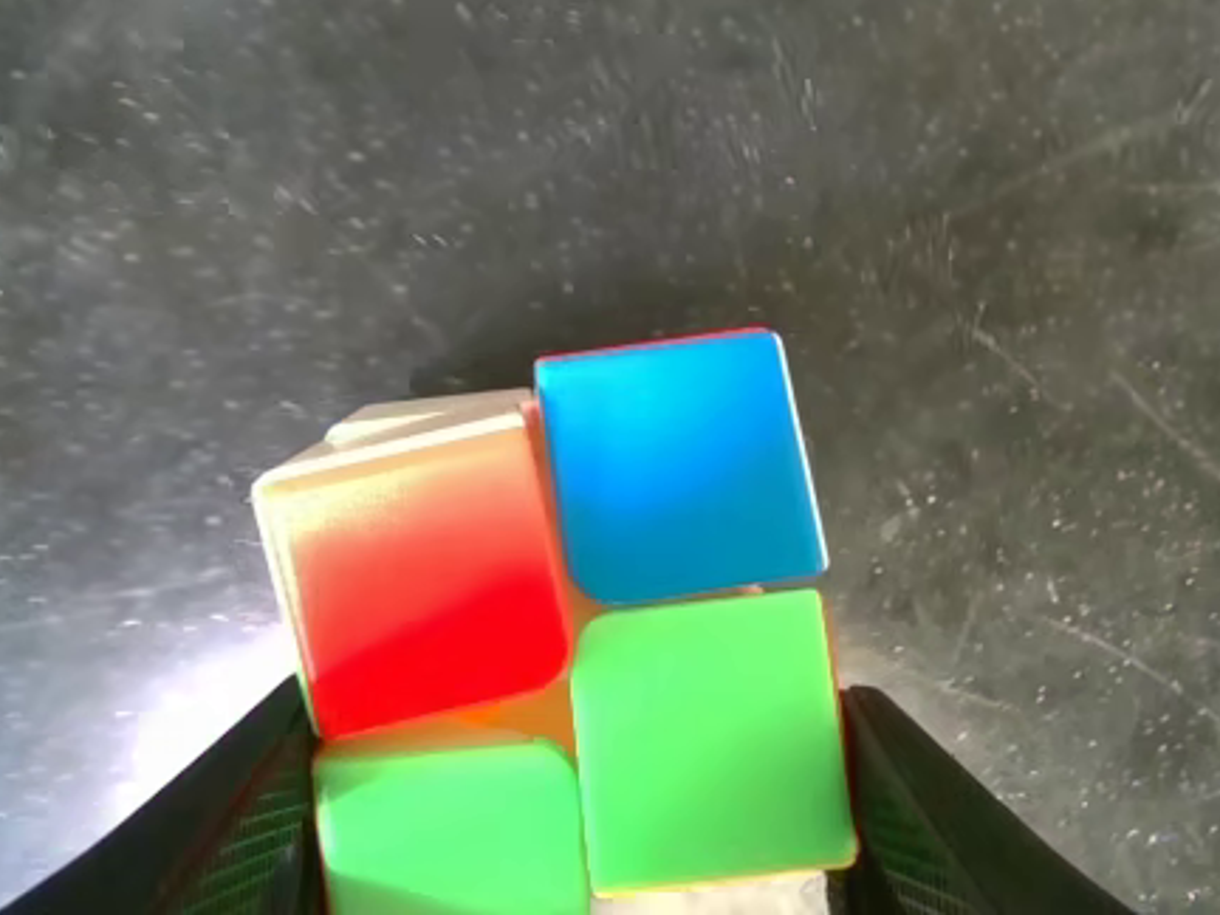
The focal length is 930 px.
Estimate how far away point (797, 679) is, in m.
0.086
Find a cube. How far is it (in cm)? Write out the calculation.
Position in the image: (676, 444)
Opposite edges: (553, 488), (804, 446)
Size in pixels = sqrt((804 - 553)**2 + (488 - 446)**2) = 254 px
Physical size ~ 2.5 cm
Depth = focal length * physical size / size in pixels = 930 * 2.5 / 254 = 9.2 cm
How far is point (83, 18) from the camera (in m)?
0.148
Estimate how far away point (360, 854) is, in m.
0.082
